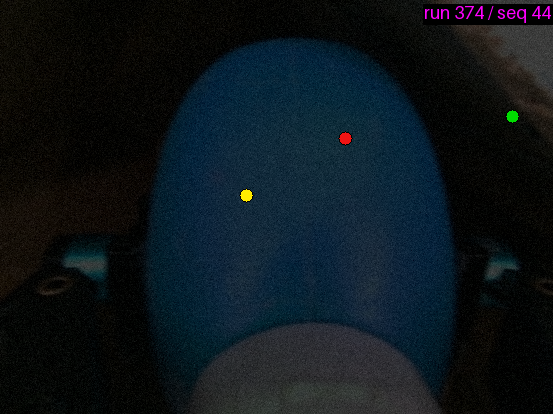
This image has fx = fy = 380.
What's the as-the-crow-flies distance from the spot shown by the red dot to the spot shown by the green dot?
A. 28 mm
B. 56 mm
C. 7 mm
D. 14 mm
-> A
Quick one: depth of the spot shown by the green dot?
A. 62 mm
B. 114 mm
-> A
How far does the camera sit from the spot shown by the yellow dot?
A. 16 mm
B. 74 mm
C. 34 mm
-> B
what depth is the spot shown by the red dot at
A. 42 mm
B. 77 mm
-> B
